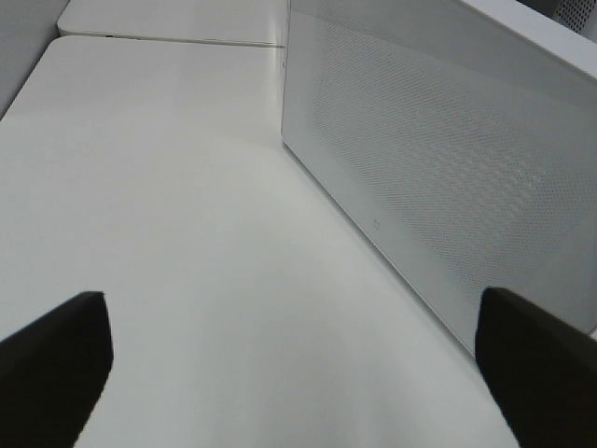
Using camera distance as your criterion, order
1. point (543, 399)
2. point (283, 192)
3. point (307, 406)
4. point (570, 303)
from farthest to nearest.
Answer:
point (283, 192)
point (307, 406)
point (570, 303)
point (543, 399)

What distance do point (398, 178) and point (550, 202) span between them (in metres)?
0.125

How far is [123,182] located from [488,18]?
0.369 metres

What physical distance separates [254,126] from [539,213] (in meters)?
0.353

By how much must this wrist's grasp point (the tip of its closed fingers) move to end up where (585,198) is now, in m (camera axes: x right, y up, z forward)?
(0.144, 0.034, 0.111)

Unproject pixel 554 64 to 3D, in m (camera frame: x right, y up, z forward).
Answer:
(0.122, 0.066, 0.220)

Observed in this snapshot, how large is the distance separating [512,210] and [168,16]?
1.998 feet

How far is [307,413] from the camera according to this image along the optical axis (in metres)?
0.333

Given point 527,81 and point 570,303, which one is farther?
point 570,303

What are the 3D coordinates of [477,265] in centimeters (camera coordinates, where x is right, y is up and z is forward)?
(12.4, -4.2, 31.8)

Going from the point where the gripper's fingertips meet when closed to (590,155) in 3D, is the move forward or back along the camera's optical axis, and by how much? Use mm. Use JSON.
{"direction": "forward", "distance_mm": 101}

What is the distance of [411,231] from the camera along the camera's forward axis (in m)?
0.371

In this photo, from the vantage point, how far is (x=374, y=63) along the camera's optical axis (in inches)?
13.20

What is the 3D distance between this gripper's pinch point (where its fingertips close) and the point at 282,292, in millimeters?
281

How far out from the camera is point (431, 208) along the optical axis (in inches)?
13.34

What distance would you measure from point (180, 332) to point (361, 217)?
7.44 inches

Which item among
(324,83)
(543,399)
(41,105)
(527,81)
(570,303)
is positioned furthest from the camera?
(41,105)

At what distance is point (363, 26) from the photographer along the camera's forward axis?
0.332 meters

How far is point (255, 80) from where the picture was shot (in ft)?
1.980

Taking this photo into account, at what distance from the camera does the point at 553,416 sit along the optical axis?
91 mm

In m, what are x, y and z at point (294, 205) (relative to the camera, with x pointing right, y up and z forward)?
(-0.002, -0.002, 0.464)

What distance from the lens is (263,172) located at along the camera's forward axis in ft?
1.619

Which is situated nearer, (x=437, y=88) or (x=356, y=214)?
(x=437, y=88)

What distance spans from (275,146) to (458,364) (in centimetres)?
29.1

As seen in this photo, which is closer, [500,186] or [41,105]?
[500,186]

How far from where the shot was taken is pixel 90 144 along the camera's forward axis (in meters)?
0.510

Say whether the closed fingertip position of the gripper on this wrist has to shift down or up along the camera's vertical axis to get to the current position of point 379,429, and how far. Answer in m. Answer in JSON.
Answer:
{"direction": "down", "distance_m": 0.128}
